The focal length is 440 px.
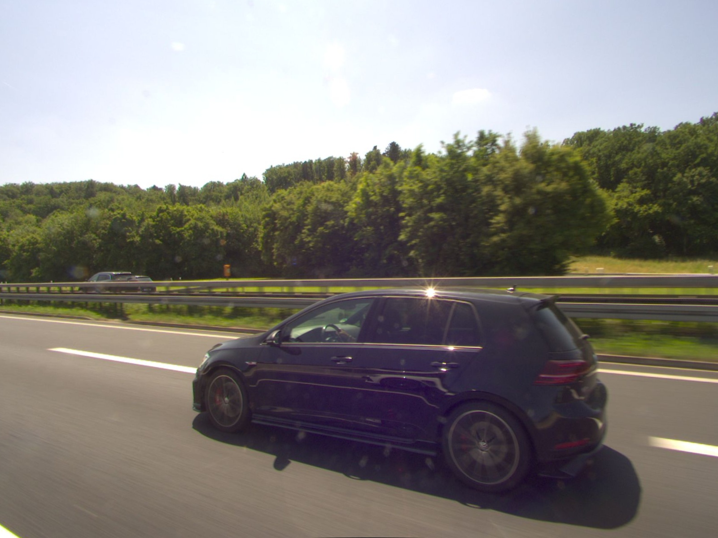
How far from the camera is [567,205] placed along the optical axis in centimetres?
3014

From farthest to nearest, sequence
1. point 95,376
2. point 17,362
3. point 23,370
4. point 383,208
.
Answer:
point 383,208 > point 17,362 > point 23,370 > point 95,376

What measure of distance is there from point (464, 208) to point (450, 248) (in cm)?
325

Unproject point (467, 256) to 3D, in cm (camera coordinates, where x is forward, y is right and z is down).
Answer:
(3503, 869, -95)

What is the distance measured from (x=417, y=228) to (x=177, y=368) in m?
30.6

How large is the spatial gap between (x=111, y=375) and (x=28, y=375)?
1268 mm

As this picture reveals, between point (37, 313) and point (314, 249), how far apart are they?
28.5 metres

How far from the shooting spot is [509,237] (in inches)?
1200

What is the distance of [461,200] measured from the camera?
120 ft

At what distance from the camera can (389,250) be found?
41.8 meters

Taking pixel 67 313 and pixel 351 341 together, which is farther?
pixel 67 313

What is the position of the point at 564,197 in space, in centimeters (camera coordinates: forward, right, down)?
(2923, 1374, -458)

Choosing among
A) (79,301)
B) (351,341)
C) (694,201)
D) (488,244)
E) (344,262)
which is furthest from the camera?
(694,201)

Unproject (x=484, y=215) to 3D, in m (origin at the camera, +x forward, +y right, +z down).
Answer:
(34.39, 9.88, -4.03)

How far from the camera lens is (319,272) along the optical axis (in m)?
52.8

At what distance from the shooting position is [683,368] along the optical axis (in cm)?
789

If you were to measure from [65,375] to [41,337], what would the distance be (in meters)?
6.58

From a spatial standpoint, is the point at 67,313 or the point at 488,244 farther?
the point at 488,244

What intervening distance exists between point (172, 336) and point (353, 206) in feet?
109

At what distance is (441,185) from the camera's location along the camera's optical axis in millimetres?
36485

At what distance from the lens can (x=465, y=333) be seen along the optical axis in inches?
128

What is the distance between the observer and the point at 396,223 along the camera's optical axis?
144ft

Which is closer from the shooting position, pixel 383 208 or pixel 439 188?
pixel 439 188
